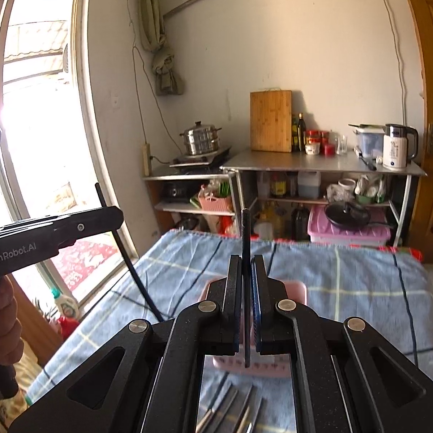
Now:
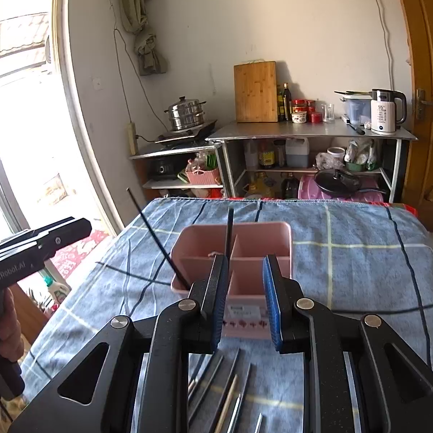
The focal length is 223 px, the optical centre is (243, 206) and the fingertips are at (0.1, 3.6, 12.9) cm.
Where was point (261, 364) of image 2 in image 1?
[271, 399]
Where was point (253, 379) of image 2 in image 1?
[263, 411]
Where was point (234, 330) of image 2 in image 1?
[249, 369]
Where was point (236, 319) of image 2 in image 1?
[252, 362]
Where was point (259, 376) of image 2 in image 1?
[269, 408]
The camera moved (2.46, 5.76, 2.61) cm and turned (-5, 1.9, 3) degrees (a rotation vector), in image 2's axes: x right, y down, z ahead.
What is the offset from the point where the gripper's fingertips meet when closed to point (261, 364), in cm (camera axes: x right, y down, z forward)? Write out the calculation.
Same point in image 1: (271, 399)
Lens distortion: too large to triangulate
Depth ≈ 24.2 cm
Right of the camera ≈ 2.3 cm
Down from the camera ≈ 21.3 cm
Offset = (right, down, depth) − fingertips = (2.3, 21.3, 24.2) − (0.1, 3.6, 12.9) = (2.2, 17.7, 11.3) cm
Would the fingertips close on that exact spot? no
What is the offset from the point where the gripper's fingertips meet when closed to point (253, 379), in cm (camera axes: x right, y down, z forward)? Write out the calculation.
Same point in image 1: (263, 411)
Lens distortion: too large to triangulate
Depth ≈ 22.5 cm
Right of the camera ≈ 1.2 cm
Down from the camera ≈ 22.7 cm
Offset = (right, down, depth) − fingertips = (1.2, 22.7, 22.5) − (0.1, 3.6, 12.9) = (1.1, 19.1, 9.6) cm
Would the fingertips close on that exact spot? no
